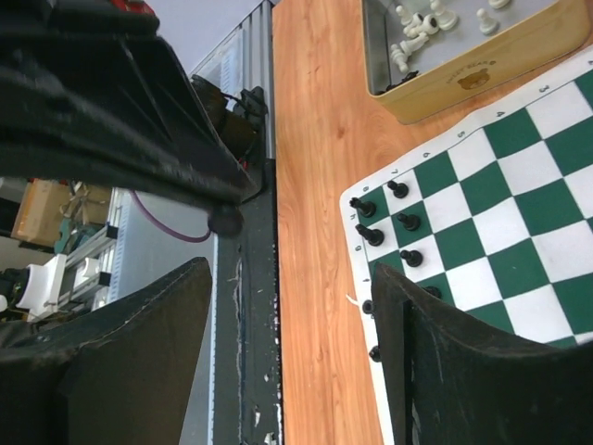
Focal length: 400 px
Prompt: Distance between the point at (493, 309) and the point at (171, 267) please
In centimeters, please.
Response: 52.5

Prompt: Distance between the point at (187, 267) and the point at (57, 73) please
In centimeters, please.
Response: 8.7

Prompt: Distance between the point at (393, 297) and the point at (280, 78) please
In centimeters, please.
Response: 57.2

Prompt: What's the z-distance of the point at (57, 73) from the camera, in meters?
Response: 0.145

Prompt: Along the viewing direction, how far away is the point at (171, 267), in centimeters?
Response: 68.2

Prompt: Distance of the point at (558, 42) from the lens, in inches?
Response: 12.2

